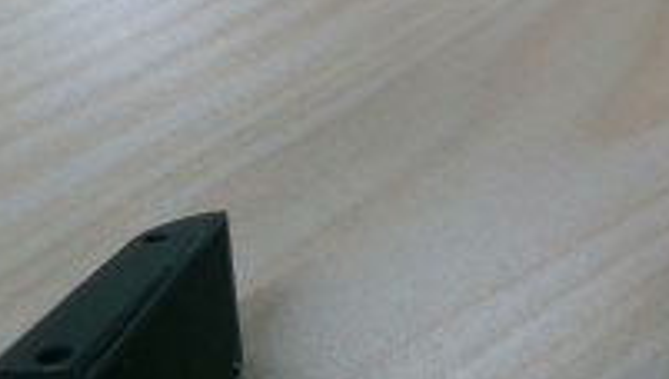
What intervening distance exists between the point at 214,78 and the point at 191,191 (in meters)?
0.024

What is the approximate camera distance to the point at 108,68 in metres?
0.142

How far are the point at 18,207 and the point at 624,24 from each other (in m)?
0.113

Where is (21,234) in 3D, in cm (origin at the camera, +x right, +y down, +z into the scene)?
(-5.0, 0.7, 12.6)

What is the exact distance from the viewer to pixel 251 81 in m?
0.137

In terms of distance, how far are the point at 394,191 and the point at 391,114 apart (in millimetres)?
16

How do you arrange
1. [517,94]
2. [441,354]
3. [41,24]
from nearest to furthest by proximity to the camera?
[441,354], [517,94], [41,24]

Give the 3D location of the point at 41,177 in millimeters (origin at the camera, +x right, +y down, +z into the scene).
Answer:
(-48, -2, 131)

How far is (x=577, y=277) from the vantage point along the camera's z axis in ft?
0.359

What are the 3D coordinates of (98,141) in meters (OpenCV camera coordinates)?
(-0.040, -0.008, 0.134)

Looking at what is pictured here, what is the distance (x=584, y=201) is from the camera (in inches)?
4.56

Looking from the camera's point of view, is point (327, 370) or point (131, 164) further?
point (131, 164)

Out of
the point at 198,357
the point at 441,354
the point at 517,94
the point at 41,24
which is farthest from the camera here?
the point at 41,24

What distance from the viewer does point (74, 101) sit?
0.457 ft

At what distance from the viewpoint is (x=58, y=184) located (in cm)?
13.1

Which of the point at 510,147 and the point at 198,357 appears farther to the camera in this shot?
the point at 510,147

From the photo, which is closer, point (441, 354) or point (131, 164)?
point (441, 354)

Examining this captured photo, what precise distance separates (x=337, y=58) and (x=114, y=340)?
0.267ft

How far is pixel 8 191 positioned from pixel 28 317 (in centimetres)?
2.4

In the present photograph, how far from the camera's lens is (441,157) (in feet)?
0.406

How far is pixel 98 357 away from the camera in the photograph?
0.218 feet

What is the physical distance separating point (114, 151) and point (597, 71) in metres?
0.087

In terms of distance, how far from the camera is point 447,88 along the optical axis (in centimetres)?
13.1
